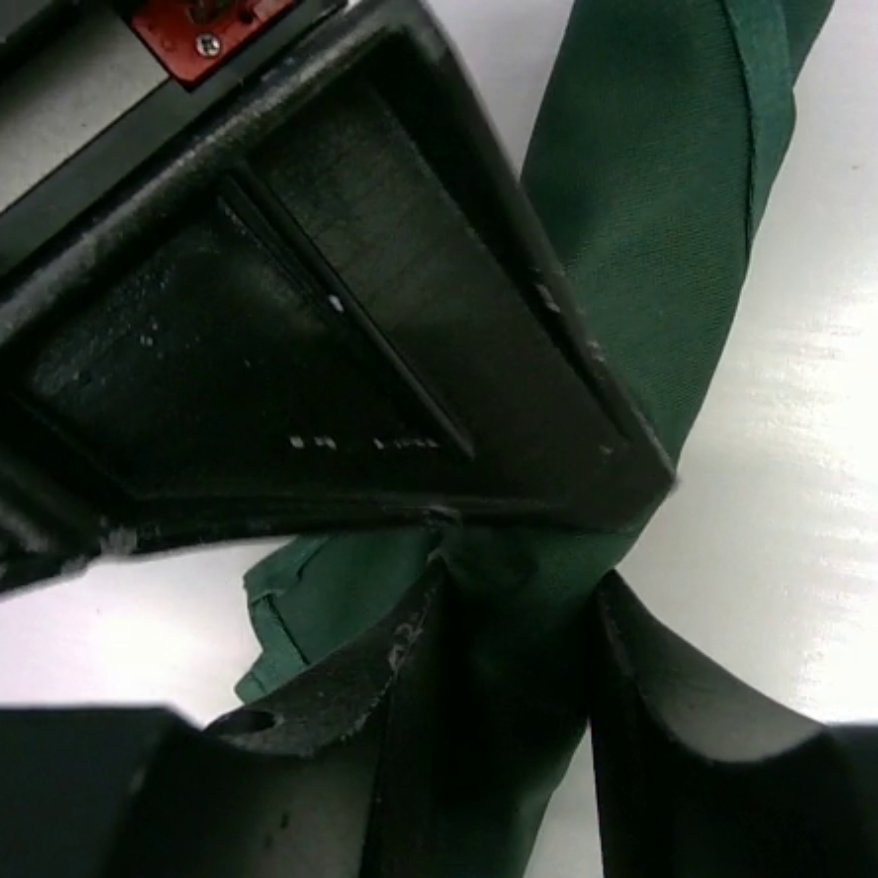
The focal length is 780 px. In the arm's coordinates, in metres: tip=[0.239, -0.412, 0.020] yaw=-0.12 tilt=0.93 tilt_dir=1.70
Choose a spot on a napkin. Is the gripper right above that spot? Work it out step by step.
Napkin: at (659, 190)
Going straight down, the gripper lands at: (514, 574)
Error right in the image ≈ 0.031 m
Error up in the image ≈ 0.065 m
Image right, in the arm's axes = (cos(yaw), sin(yaw)) = (cos(-0.12), sin(-0.12)) = (0.993, -0.120)
Image up, in the arm's axes = (-sin(yaw), cos(yaw)) = (0.120, 0.993)
Move = error right × image right + error up × image up = 0.031 × (0.993, -0.120) + 0.065 × (0.120, 0.993) = (0.039, 0.061) m
Target = tip + move = (0.239, -0.412) + (0.039, 0.061) = (0.278, -0.351) m
Length of the move = √(0.039² + 0.061²) = 0.072 m
Lined up (within 0.02 m)? 0.072 ≥ 0.02, so no
